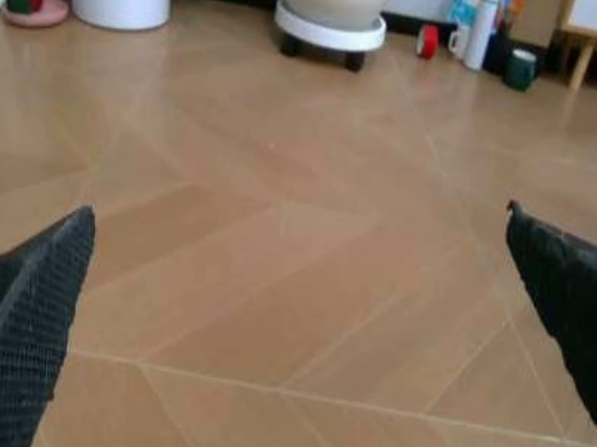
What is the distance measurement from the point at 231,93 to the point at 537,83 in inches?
49.30

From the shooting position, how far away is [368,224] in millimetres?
1042

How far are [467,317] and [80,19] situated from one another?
1460 mm

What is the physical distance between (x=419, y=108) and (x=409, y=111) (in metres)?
0.049

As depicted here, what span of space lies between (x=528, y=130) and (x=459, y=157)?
362mm

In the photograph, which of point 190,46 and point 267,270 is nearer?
point 267,270

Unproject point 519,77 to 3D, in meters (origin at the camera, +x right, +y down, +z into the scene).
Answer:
(0.800, -0.401, 1.830)

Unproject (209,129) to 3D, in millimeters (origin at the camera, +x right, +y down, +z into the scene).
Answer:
(-230, -182, 1220)

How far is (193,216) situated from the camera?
94.7 centimetres

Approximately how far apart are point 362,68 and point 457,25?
631mm

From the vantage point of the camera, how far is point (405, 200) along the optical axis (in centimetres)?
114.5

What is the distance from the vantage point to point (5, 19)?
4.961 feet

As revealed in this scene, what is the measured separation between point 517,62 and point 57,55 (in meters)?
1.592

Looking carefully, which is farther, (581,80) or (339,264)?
(581,80)

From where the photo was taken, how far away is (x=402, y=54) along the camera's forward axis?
6.403ft

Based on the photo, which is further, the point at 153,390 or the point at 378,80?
the point at 378,80

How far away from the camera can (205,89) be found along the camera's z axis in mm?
1388

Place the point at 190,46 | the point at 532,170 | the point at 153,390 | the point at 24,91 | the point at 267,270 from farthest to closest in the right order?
1. the point at 190,46
2. the point at 532,170
3. the point at 24,91
4. the point at 267,270
5. the point at 153,390

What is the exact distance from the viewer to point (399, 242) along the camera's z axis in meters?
1.021

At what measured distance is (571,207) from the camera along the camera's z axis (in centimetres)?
127.0

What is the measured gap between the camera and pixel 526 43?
1895 mm

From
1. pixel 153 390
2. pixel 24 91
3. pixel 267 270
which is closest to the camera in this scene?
pixel 153 390

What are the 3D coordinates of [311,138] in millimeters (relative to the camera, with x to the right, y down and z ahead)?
(33, -170, 1285)
